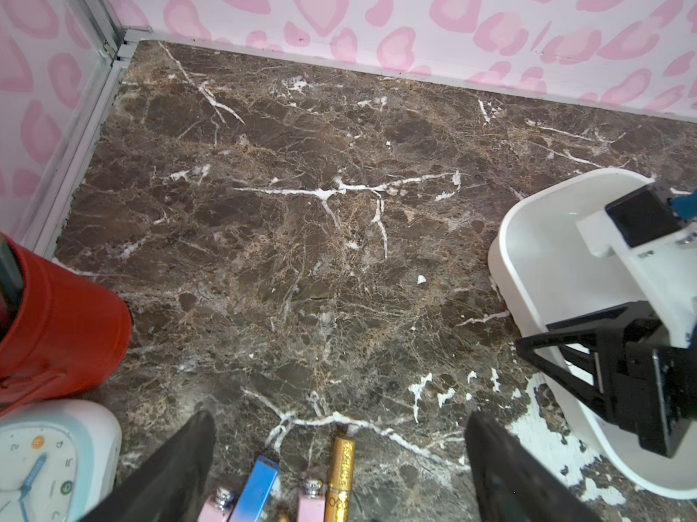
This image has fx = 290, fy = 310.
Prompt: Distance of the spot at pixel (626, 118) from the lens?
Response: 468 mm

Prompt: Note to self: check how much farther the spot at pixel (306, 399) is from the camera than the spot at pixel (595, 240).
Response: 47 mm

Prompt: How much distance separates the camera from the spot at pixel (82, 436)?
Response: 203 mm

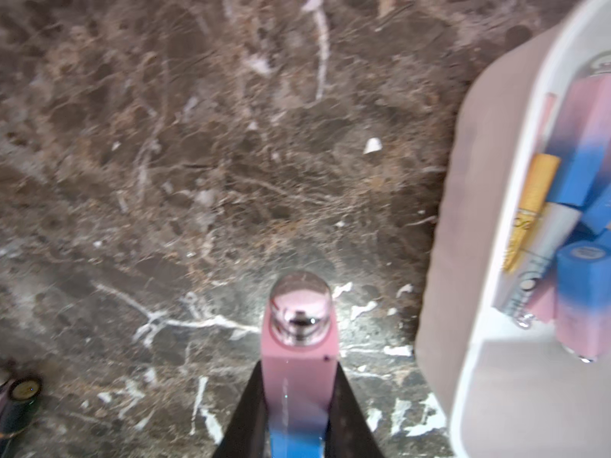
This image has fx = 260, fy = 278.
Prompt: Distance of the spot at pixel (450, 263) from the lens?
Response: 155 mm

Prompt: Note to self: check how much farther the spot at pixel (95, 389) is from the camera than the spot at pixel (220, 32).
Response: 48 mm

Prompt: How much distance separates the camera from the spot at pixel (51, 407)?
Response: 191 mm

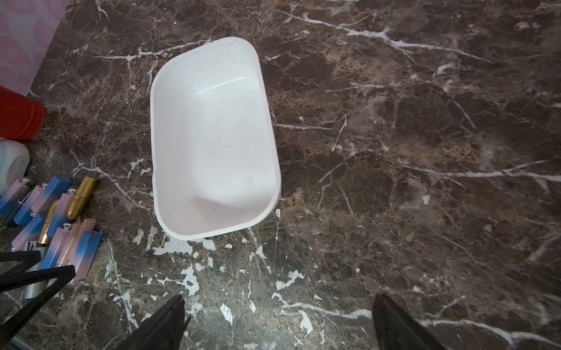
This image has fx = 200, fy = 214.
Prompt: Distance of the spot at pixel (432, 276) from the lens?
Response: 231 mm

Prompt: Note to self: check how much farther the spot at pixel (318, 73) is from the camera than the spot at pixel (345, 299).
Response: 65 mm

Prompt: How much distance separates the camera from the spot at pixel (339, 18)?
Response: 320 mm

